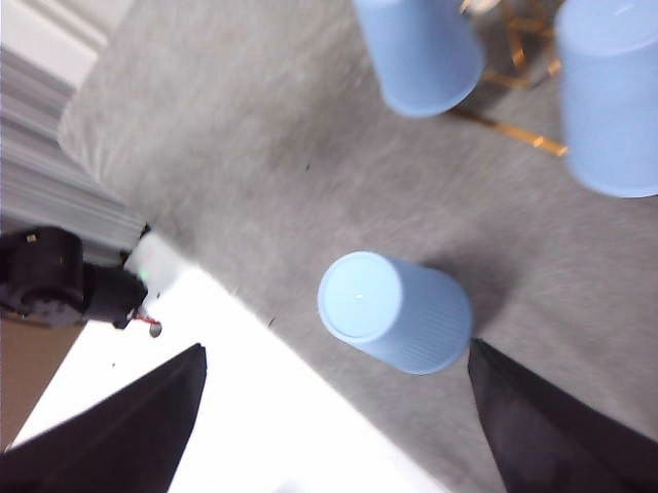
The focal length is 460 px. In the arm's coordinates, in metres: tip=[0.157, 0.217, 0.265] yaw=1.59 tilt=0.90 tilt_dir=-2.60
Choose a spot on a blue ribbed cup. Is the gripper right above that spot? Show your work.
Blue ribbed cup: at (403, 312)
Where the gripper would land: (526, 401)
Gap right in the image ≈ -0.040 m
Gap up in the image ≈ 0.044 m
Image right, in the arm's axes = (cos(yaw), sin(yaw)) = (cos(1.59), sin(1.59)) = (-0.019, 1.000)
Image up, in the arm's axes = (-sin(yaw), cos(yaw)) = (-1.000, -0.019)
Move = gap right × image right + gap up × image up = -0.040 × (-0.019, 1.000) + 0.044 × (-1.000, -0.019) = (-0.043, -0.041) m
Target = tip + move = (0.157, 0.217) + (-0.043, -0.041) = (0.114, 0.176) m
Length of the move = √((-0.043)² + (-0.041)²) = 0.059 m
Lined up (within 0.02 m)? 0.059 ≥ 0.02, so no
